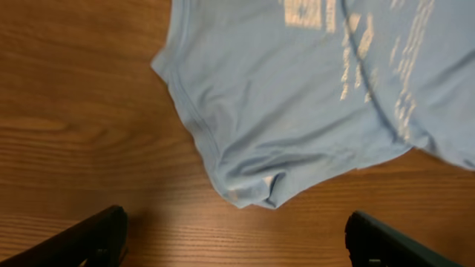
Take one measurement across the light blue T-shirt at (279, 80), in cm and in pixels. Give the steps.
Actual size ~ 24.7 cm
Opposite edges: (183, 121), (352, 50)
Apparent size = sqrt((352 - 183)**2 + (121 - 50)**2) = 183 px
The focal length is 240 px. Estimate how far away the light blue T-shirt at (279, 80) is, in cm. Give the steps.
Distance from the camera = focal length * actual size / apparent size = 240 * 24.7 / 183 = 32.4 cm
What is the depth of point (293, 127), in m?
0.331
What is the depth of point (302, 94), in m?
0.325
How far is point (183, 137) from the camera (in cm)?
30.6
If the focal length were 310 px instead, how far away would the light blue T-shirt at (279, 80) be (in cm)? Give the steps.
Distance from the camera = focal length * actual size / apparent size = 310 * 24.7 / 183 = 41.8 cm
